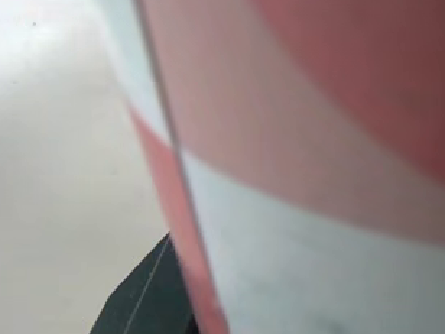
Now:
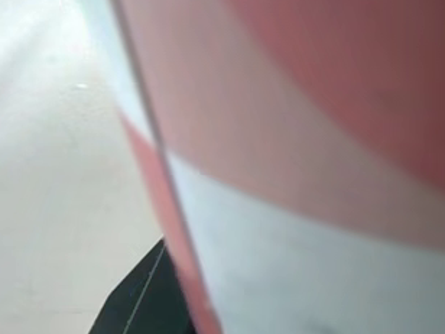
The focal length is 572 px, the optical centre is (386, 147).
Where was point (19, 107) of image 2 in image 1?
[64, 130]
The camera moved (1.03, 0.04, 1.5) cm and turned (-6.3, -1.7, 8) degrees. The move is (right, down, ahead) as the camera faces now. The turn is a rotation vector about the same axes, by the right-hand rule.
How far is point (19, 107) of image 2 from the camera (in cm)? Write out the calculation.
In image 1: (64, 130)
Lens distortion: too large to triangulate
Estimated depth ≈ 16.6 cm
